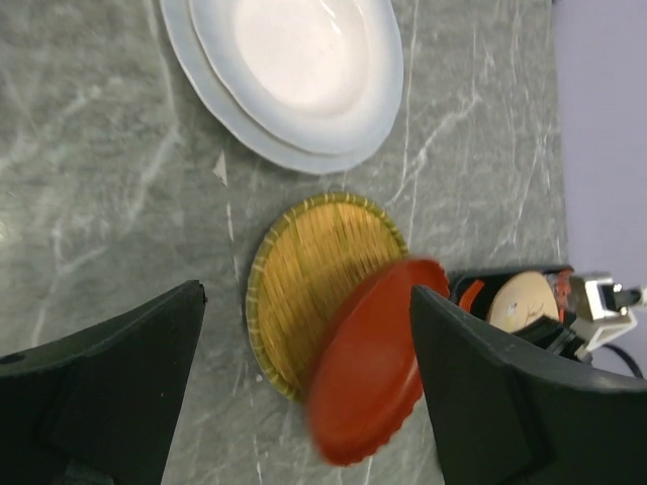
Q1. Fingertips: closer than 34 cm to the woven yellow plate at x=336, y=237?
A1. Yes

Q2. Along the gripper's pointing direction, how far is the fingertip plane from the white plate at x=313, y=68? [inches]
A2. About 9.2 in

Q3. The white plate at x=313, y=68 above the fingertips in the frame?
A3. Yes

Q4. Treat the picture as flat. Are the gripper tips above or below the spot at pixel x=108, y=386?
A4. Above

